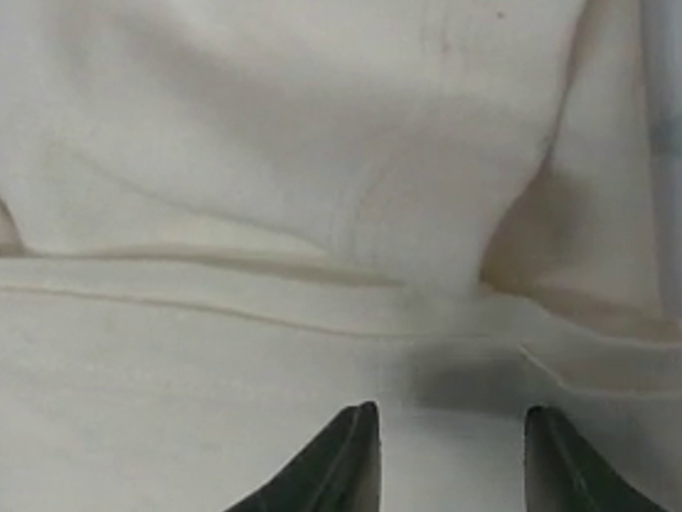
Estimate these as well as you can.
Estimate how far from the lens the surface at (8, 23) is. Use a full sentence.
Along the camera's viewing axis, the surface at (8, 23) is 6.7 in out.
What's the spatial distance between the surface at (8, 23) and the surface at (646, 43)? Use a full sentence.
As the crow flies, the surface at (8, 23) to the surface at (646, 43) is 4.1 in.
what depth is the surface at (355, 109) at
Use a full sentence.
The surface at (355, 109) lies at roughly 5.7 in from the camera.
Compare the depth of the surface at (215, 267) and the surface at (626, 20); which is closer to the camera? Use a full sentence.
Between the surface at (215, 267) and the surface at (626, 20), the one that comes first in depth is the surface at (626, 20).
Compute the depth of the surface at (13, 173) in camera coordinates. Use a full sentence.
The surface at (13, 173) is at a depth of 7.1 in.
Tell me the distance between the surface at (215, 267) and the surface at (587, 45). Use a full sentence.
The actual distance between the surface at (215, 267) and the surface at (587, 45) is close to 2.9 in.
